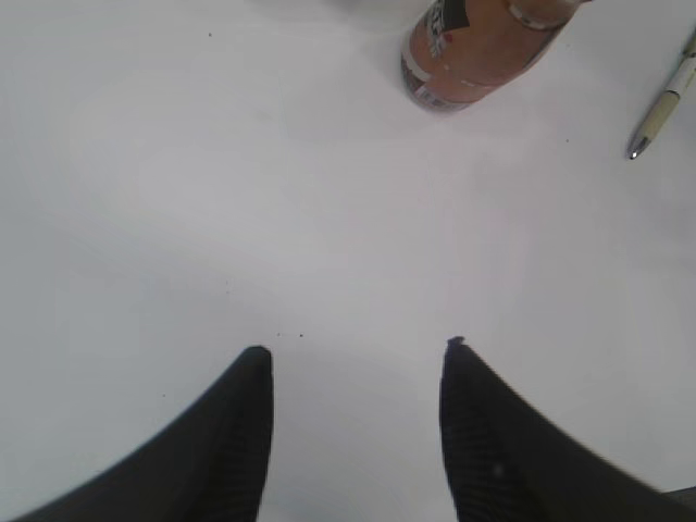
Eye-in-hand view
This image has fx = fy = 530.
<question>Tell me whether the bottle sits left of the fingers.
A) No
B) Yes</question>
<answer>A) No</answer>
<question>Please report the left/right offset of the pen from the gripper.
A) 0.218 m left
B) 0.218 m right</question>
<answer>B) 0.218 m right</answer>
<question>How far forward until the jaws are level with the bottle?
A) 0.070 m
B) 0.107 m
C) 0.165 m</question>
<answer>C) 0.165 m</answer>
